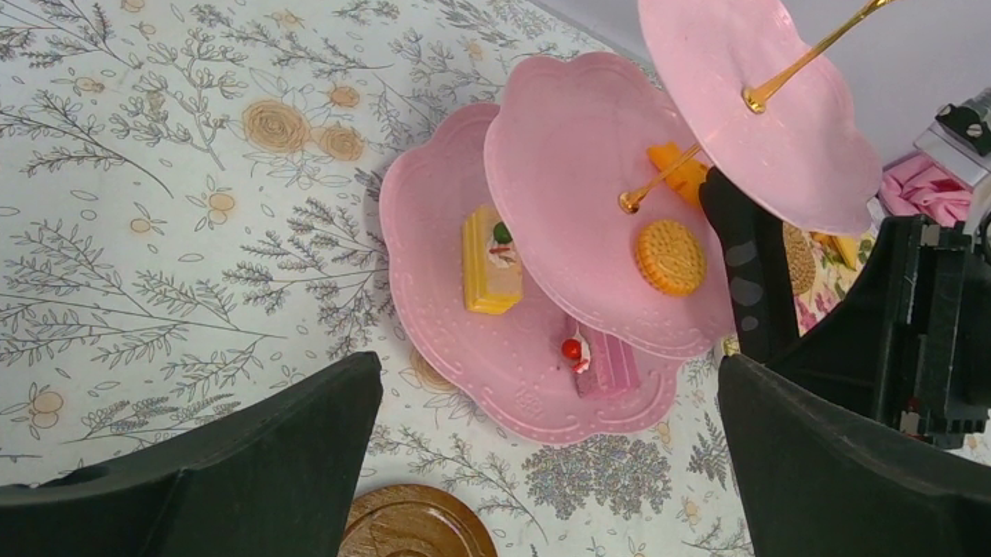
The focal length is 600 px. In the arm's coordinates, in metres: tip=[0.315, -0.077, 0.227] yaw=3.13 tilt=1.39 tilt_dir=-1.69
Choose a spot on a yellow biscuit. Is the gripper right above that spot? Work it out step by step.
Yellow biscuit: at (670, 255)
Going straight down, the gripper lands at: (347, 488)
Gap right in the image ≈ 0.137 m
Gap up in the image ≈ 0.126 m
Image right, in the arm's axes = (cos(yaw), sin(yaw)) = (cos(3.13), sin(3.13)) = (-1.000, 0.012)
Image up, in the arm's axes = (-sin(yaw), cos(yaw)) = (-0.012, -1.000)
Move = gap right × image right + gap up × image up = 0.137 × (-1.000, 0.012) + 0.126 × (-0.012, -1.000) = (-0.139, -0.124) m
Target = tip + move = (0.315, -0.077) + (-0.139, -0.124) = (0.176, -0.201) m
Length of the move = √((-0.139)² + (-0.124)²) = 0.186 m
Lined up (within 0.02 m)? 0.186 ≥ 0.02, so no
